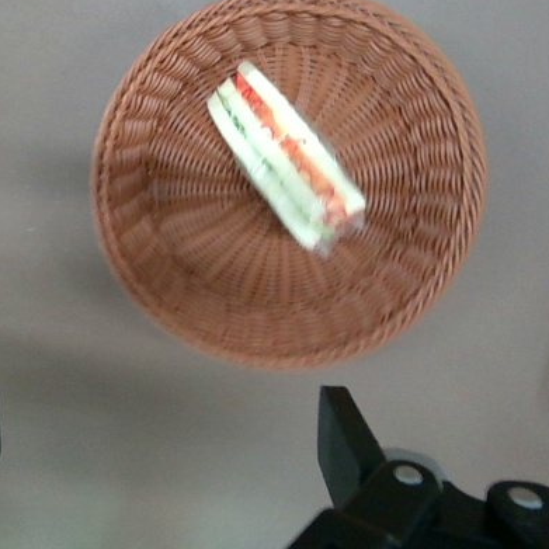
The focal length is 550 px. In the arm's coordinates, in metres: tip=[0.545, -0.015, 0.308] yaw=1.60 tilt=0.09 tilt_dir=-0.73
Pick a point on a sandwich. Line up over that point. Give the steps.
Sandwich: at (285, 156)
Going straight down, the gripper lands at: (209, 199)
Gap right in the image ≈ 0.054 m
Gap up in the image ≈ 0.045 m
Image right, in the arm's axes = (cos(yaw), sin(yaw)) = (cos(1.60), sin(1.60)) = (-0.029, 1.000)
Image up, in the arm's axes = (-sin(yaw), cos(yaw)) = (-1.000, -0.029)
Move = gap right × image right + gap up × image up = 0.054 × (-0.029, 1.000) + 0.045 × (-1.000, -0.029) = (-0.047, 0.053) m
New position = tip + move = (0.545, -0.015) + (-0.047, 0.053) = (0.498, 0.038) m
Length of the move = √((-0.047)² + 0.053²) = 0.071 m
Lined up already (within 0.02 m)? 0.071 ≥ 0.02, so no
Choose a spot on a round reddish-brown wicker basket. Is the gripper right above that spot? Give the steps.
Round reddish-brown wicker basket: at (157, 228)
Going straight down, the gripper lands at: (209, 199)
Gap right in the image ≈ -0.045 m
Gap up in the image ≈ -0.026 m
Image right, in the arm's axes = (cos(yaw), sin(yaw)) = (cos(1.60), sin(1.60)) = (-0.029, 1.000)
Image up, in the arm's axes = (-sin(yaw), cos(yaw)) = (-1.000, -0.029)
Move = gap right × image right + gap up × image up = -0.045 × (-0.029, 1.000) + (-0.026) × (-1.000, -0.029) = (0.027, -0.044) m
New position = tip + move = (0.545, -0.015) + (0.027, -0.044) = (0.572, -0.059) m
Length of the move = √(0.027² + (-0.044)²) = 0.052 m
Lined up (within 0.02 m)? 0.052 ≥ 0.02, so no
